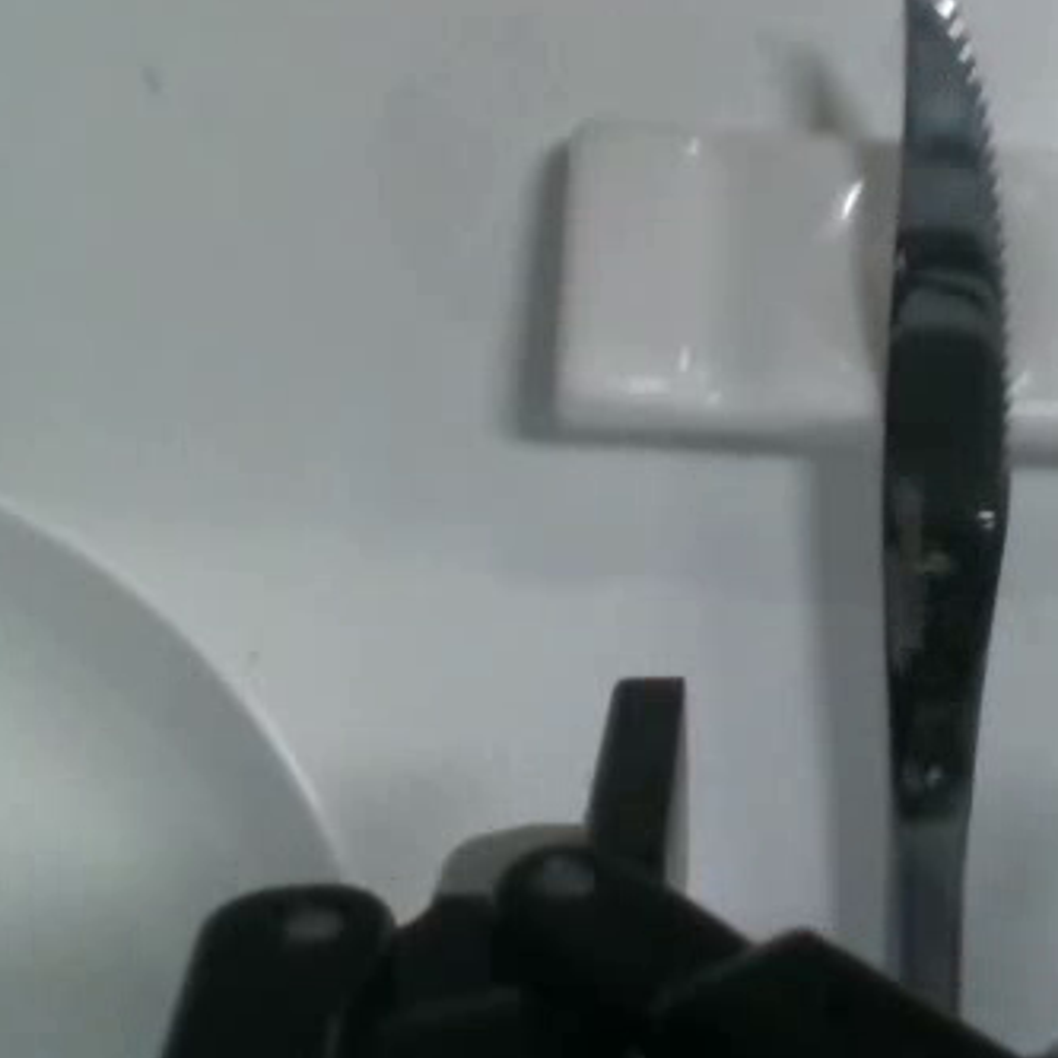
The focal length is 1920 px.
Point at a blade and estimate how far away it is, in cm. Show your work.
Pixel: (951, 293)
Edges: (881, 479), (1008, 479)
Size in pixels = 1008 - 881 = 127 px
Physical size ≈ 1.7 cm
Depth = focal length × physical size / size in pixels = 1920 × 1.7 / 127 = 25.7 cm
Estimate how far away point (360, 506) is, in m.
0.262
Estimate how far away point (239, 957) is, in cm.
11.7
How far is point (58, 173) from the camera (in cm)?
26.3
